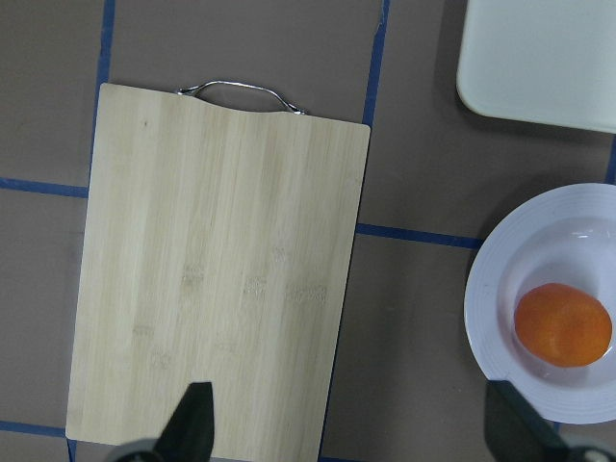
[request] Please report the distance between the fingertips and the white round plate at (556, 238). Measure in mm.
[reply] 338 mm
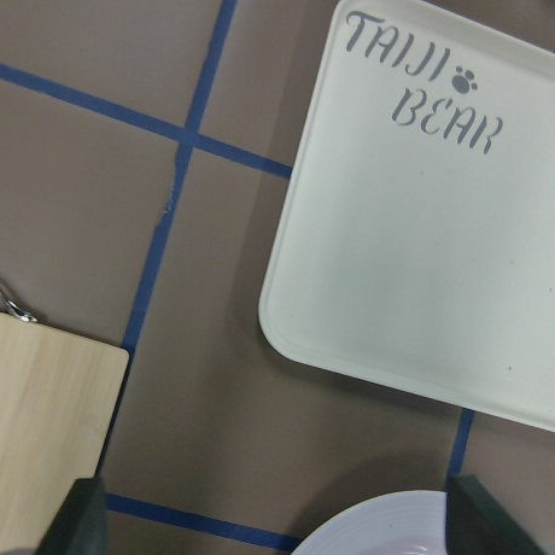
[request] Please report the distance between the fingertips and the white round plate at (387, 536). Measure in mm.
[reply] 252 mm
